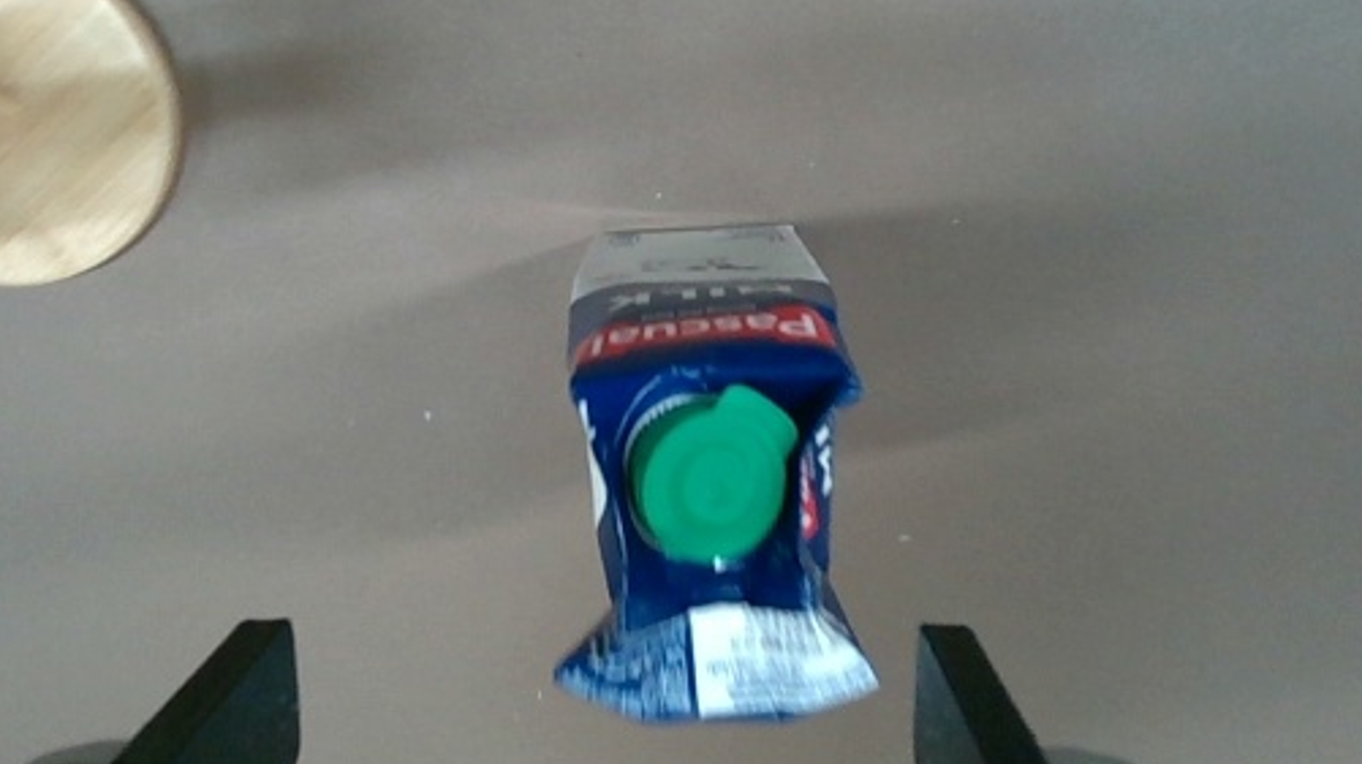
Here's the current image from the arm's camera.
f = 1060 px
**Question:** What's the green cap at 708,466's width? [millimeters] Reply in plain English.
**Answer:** Just about 32 millimetres.

